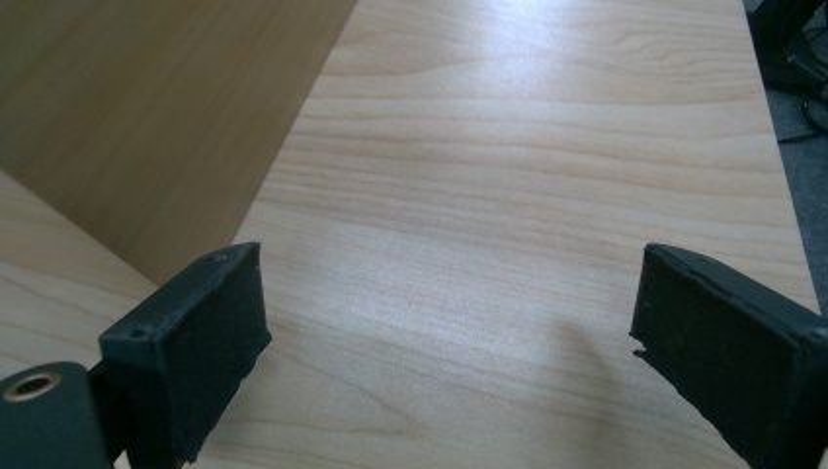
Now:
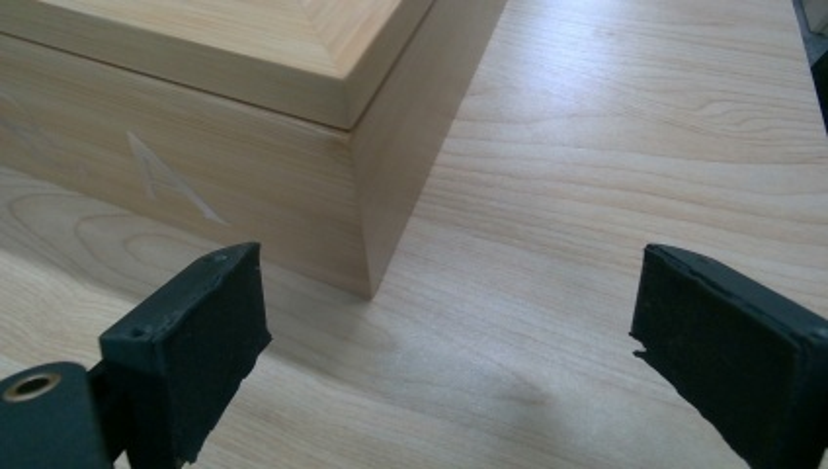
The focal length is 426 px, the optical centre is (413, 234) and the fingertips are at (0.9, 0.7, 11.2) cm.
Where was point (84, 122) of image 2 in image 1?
out of view
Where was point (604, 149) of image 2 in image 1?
[504, 98]
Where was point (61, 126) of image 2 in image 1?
out of view
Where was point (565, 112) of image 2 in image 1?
[457, 57]
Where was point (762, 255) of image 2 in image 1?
[685, 213]
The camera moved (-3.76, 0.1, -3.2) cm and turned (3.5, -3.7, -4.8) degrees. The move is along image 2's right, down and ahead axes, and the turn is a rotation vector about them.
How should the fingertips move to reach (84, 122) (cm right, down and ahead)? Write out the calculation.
Same point in image 1: out of view, so can't triangulate
Estimated depth ≈ 12.4 cm
Right of the camera = (x - centre x) × depth / focal length = (84 - 413) × 12.4 / 426 = -9.6 cm
Down from the camera = (y - centre y) × depth / focal length = (122 - 234) × 12.4 / 426 = -3.3 cm
From the fingertips = (right, down, depth) - fingertips = (-9.6, -3.3, 12.4) - (0.9, 0.7, 11.2) = (-10.5, -4.0, 1.2) cm
Would the fingertips close on that exact spot? no
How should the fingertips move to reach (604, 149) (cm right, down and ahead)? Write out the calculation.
Same point in image 1: (504, 98)
Lens distortion: small
Without the rotation = (504, 98) rotated by (-3.5, 3.7, 4.8) degrees = (541, 133)
Shift in x = 541 - 604 = -63 px
Pixels from centre = 541 - 413 = 128 px
Depth = (focal length × move right - pixels from centre × move ahead) / shift = (426 × (-3.76) - 128 × (-3.2)) / (-63) = (-1601.76 - (-409.6)) / (-63) = -1192.16 / (-63) = 18.9 cm
Right of the camera = (x - centre x) × depth / focal length = (604 - 413) × 18.9 / 426 = 8.5 cm
Down from the camera = (y - centre y) × depth / focal length = (149 - 234) × 18.9 / 426 = -3.8 cm
From the fingertips = (right, down, depth) - fingertips = (8.5, -3.8, 18.9) - (0.9, 0.7, 11.2) = (7.6, -4.5, 7.7) cm
Would the fingertips close on that exact spot? no
